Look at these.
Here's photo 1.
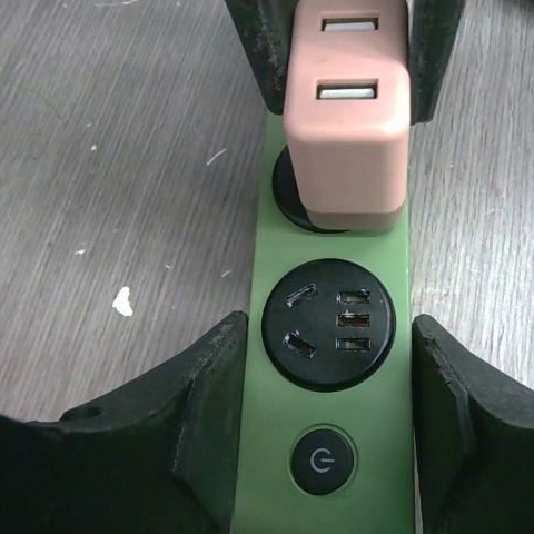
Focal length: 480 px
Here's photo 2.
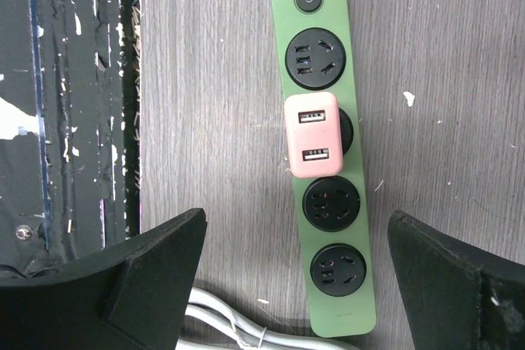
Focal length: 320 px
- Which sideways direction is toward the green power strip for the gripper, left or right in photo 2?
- Right
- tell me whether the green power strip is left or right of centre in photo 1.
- Right
